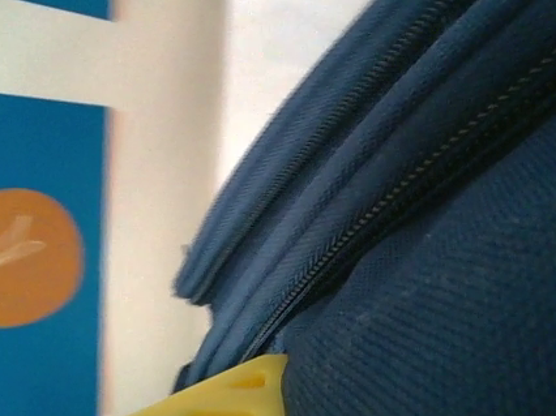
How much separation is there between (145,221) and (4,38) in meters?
0.273

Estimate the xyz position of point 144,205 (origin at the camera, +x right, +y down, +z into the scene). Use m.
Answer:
(-0.180, -0.004, 0.700)

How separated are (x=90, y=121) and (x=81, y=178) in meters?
0.071

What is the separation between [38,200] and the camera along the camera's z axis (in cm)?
61.5

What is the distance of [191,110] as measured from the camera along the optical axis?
2.401 ft

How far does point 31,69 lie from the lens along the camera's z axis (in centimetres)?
60.0

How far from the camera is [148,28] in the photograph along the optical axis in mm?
684

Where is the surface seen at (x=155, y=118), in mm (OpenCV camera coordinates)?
(-165, -122, 701)

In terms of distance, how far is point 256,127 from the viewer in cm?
64.1

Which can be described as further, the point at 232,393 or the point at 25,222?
the point at 25,222

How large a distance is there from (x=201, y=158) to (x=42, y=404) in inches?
14.79

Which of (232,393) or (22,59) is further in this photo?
(22,59)

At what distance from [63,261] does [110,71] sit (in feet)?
0.808

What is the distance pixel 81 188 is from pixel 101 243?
75mm

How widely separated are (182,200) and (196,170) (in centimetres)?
4.8

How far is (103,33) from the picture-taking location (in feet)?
2.129

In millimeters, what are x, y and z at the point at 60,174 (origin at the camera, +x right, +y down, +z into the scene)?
(-263, -41, 629)

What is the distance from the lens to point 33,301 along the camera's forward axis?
0.621 meters

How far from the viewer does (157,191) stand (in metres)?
0.710

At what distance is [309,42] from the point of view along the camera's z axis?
0.568 m
